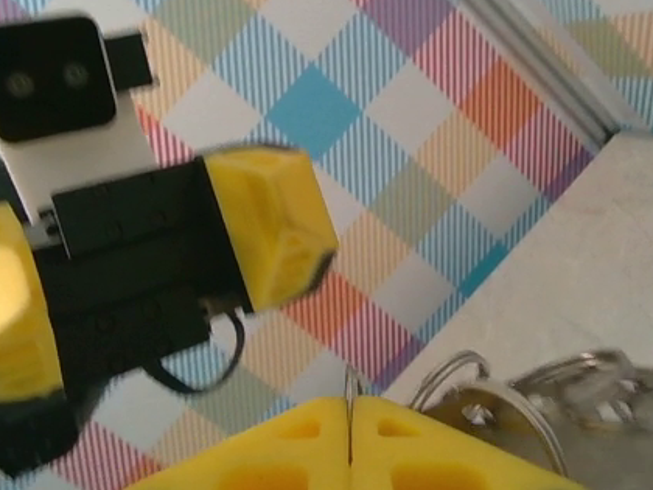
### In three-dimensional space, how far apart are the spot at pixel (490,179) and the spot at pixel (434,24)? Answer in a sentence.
Taking depth into account, the spot at pixel (490,179) and the spot at pixel (434,24) are 22 centimetres apart.

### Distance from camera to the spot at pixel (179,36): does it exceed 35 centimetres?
yes

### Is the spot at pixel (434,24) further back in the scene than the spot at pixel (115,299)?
yes

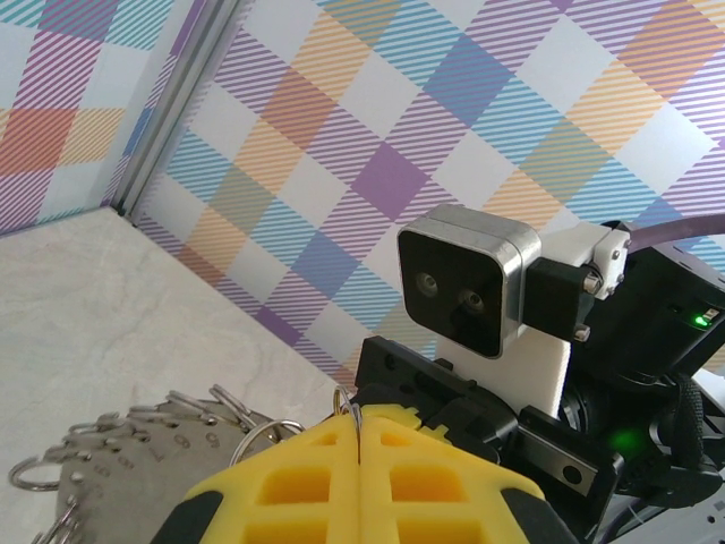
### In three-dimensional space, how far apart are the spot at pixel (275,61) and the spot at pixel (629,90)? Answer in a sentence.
Taking depth into account, the spot at pixel (275,61) and the spot at pixel (629,90) are 49 centimetres apart.

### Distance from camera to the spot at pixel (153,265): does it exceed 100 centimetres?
no

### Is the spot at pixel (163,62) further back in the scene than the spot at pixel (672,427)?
yes

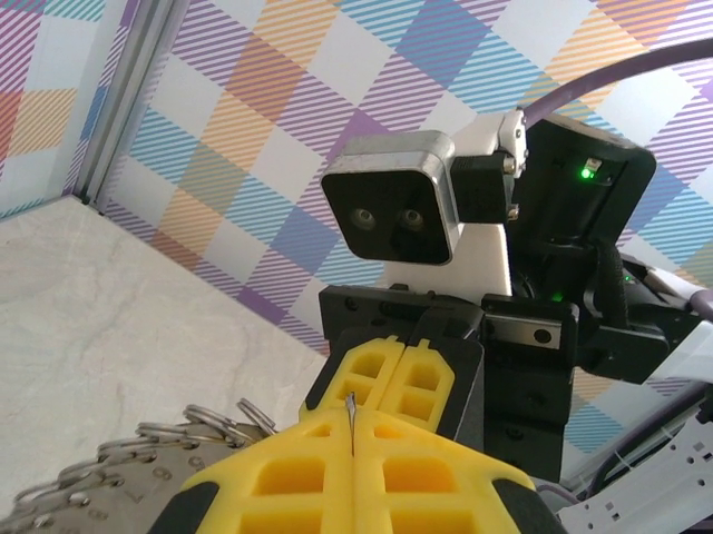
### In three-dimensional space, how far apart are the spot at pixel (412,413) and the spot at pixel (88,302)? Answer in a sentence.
Taking depth into account, the spot at pixel (412,413) and the spot at pixel (88,302) are 52 centimetres apart.

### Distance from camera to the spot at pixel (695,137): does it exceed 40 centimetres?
yes

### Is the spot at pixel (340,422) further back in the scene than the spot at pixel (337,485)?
yes

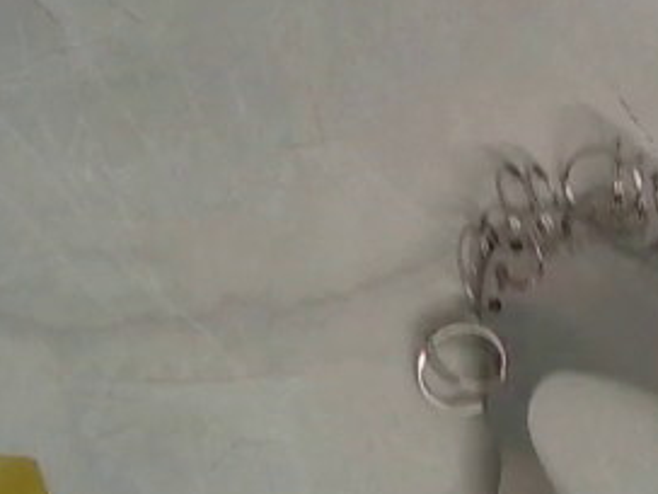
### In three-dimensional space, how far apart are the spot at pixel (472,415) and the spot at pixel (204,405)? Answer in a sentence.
Taking depth into account, the spot at pixel (472,415) and the spot at pixel (204,405) are 7 centimetres apart.

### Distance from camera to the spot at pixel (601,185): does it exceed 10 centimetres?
yes

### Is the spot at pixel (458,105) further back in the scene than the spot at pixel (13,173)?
yes

